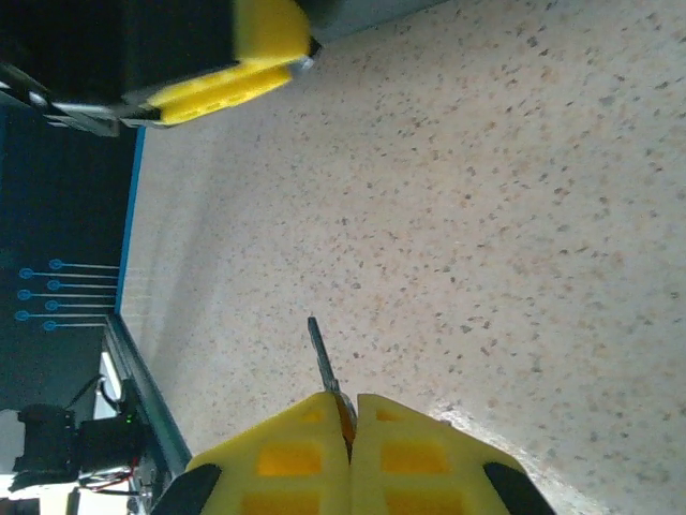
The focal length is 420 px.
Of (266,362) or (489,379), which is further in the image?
(266,362)

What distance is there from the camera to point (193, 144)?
1.498 feet

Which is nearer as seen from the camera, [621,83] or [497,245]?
[621,83]

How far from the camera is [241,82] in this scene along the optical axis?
6.95 inches

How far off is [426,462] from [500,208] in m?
0.12

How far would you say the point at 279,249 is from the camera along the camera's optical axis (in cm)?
29.5

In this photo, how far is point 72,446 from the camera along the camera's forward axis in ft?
1.51

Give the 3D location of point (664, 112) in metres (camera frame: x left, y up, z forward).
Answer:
(-0.095, 0.045, 0.124)

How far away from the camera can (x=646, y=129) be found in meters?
0.13

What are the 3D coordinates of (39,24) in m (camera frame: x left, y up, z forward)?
(0.090, 0.070, 0.122)

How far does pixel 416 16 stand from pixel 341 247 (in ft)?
0.41

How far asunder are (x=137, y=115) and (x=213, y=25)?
62 millimetres

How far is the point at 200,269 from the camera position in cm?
41.0

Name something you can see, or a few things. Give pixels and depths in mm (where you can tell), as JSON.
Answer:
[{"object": "key", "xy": [322, 359]}, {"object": "dark box", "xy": [118, 43], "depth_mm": 127}]

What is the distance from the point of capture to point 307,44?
159 millimetres

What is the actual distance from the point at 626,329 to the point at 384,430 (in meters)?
0.10

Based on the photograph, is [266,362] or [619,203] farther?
[266,362]

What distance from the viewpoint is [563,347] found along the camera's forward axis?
14.1cm
